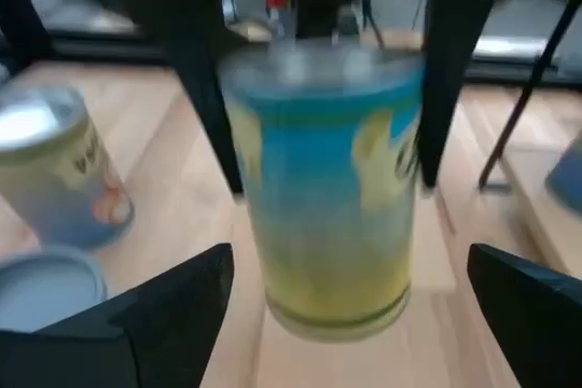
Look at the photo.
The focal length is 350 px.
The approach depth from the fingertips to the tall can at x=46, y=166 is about 9.9 centimetres.
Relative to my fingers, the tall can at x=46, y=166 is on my left.
